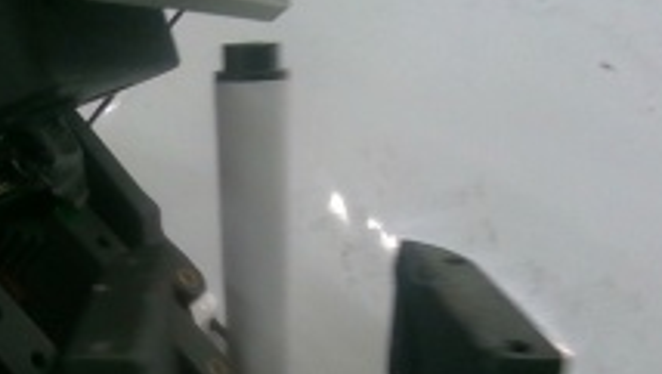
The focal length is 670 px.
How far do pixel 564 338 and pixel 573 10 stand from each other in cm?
11.8

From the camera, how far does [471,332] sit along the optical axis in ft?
0.310

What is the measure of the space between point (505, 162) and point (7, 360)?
0.193m

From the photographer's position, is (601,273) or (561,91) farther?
(561,91)

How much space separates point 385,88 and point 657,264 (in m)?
0.112

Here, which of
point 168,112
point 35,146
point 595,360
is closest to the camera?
point 35,146

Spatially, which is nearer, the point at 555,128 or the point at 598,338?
the point at 598,338

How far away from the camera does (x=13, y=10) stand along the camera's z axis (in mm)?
69

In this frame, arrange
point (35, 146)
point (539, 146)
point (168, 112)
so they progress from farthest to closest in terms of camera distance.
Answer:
point (168, 112) > point (539, 146) > point (35, 146)

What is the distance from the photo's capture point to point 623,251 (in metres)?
0.217

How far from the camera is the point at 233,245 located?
95 mm

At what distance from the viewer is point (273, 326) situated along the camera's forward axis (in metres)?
0.099

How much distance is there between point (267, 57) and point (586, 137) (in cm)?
17.1

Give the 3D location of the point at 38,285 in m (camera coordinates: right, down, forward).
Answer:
(-0.048, 0.016, 0.105)

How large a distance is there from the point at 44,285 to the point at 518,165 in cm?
17.4

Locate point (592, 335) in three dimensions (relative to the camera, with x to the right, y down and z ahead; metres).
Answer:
(0.076, 0.044, 0.208)

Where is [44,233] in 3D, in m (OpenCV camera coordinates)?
(-0.046, 0.007, 0.103)

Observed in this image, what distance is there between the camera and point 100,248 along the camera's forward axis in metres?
0.109

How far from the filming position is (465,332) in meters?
0.095

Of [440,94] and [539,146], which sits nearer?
[539,146]

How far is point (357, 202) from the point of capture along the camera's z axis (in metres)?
0.251

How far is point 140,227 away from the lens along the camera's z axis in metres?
0.127

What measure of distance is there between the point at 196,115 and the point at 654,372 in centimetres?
19.6
